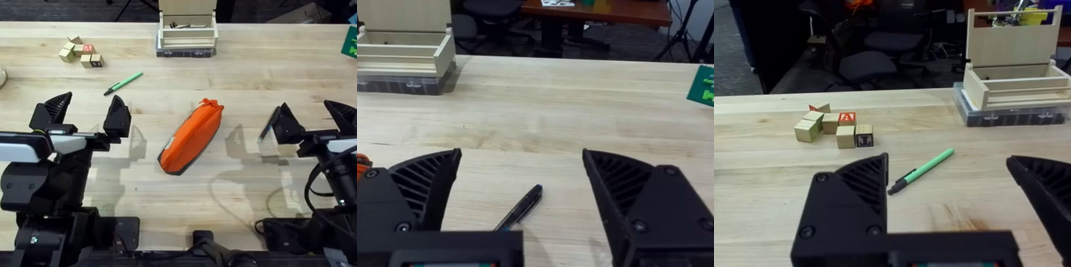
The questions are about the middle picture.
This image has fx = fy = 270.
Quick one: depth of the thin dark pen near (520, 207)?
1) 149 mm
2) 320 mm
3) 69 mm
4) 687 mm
2

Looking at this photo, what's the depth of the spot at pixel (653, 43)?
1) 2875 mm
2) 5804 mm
1

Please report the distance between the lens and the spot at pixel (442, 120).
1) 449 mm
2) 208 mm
1

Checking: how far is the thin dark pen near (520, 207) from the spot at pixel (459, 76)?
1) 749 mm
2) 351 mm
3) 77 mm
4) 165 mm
2

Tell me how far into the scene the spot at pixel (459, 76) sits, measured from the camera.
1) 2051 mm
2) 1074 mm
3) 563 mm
3

